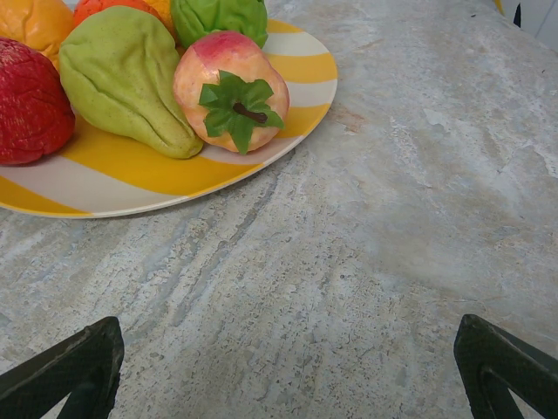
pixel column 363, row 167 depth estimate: 19 centimeters
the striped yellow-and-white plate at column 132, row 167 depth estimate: 19 centimeters
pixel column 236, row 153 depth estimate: 19 centimeters
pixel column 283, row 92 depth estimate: 17 centimeters
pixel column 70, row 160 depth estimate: 20 centimeters
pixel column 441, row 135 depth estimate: 20 centimeters
